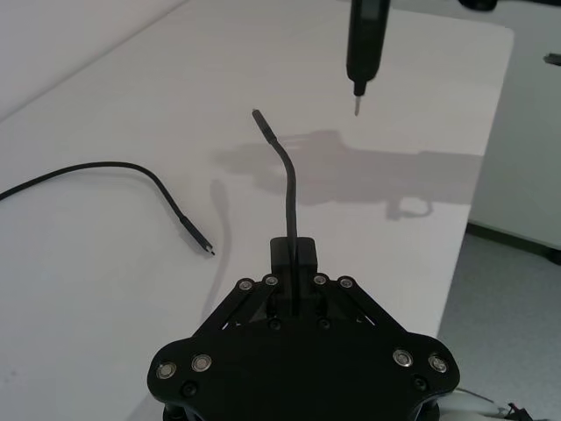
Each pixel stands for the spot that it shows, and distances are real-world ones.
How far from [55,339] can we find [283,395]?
0.21m

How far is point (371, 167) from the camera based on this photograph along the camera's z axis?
34.9 cm

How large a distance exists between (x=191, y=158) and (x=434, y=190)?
9.66 inches

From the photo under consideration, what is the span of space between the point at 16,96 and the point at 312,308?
454mm

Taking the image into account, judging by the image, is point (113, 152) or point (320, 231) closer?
point (320, 231)

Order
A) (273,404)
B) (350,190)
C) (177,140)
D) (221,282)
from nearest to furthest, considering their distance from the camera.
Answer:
(273,404)
(221,282)
(350,190)
(177,140)

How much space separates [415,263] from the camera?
27.0 centimetres

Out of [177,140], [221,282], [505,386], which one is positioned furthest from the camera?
[505,386]

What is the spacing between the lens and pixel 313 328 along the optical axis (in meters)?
0.11

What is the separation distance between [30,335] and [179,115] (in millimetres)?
281

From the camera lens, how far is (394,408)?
8.7 cm

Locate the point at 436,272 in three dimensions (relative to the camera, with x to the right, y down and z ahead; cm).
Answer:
(12.0, 4.6, 26.4)

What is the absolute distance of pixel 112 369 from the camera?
0.722 ft

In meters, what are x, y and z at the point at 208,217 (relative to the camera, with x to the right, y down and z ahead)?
(-0.065, 0.005, 0.312)

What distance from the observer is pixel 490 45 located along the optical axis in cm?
52.2

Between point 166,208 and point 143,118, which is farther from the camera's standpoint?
point 143,118

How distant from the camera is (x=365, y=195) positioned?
12.69 inches

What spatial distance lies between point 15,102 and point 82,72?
0.10 meters

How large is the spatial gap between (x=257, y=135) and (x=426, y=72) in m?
0.27

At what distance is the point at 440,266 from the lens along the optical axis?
267 millimetres

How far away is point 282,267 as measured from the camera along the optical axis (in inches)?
6.10

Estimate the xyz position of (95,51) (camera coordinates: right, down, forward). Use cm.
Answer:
(-26.5, -23.2, 49.3)

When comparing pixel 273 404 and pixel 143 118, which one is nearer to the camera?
pixel 273 404
